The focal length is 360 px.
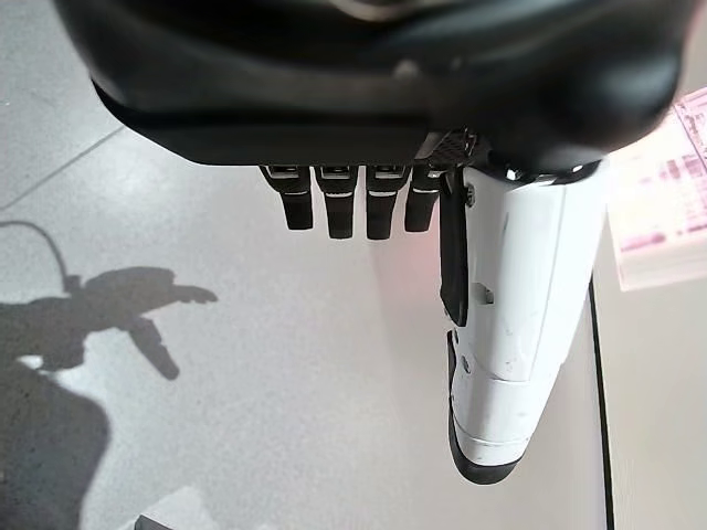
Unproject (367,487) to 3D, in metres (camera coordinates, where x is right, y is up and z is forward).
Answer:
(0.007, -0.462, 0.725)

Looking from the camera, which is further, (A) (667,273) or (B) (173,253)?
(A) (667,273)

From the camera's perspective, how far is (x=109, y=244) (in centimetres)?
52.5

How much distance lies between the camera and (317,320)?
0.721 metres

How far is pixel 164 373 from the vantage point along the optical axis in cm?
53.9

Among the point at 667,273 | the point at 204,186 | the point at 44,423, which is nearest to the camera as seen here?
the point at 44,423

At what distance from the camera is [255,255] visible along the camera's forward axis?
2.169ft

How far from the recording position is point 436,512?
2.724 feet

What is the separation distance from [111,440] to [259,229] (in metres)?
0.387

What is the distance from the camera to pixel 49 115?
20.03 inches

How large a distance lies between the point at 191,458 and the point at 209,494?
6.4 centimetres

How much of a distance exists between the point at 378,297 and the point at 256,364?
319mm

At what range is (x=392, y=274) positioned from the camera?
0.882 metres

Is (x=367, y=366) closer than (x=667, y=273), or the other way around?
(x=367, y=366)

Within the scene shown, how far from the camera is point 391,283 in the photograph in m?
0.874

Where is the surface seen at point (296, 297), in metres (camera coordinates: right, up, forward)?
(-0.132, -0.075, 0.700)

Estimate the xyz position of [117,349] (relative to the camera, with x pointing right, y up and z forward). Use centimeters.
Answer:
(-35.0, -12.8, 50.8)

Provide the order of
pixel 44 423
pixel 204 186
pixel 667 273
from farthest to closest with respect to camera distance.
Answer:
pixel 667 273 > pixel 204 186 > pixel 44 423

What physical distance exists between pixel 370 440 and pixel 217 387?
35.0cm

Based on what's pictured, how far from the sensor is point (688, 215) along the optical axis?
4.915 feet

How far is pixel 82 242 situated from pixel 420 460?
0.790 m

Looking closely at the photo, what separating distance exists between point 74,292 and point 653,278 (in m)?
1.949

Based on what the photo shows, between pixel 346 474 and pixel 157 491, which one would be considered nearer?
pixel 157 491
